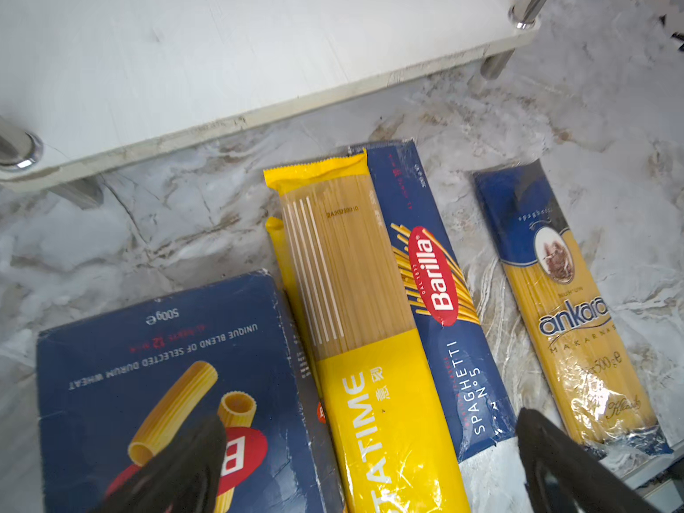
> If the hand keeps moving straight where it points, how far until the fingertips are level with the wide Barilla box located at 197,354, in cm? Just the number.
7.5
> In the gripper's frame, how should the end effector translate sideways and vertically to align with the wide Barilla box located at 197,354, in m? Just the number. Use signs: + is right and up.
[-0.107, -0.043]
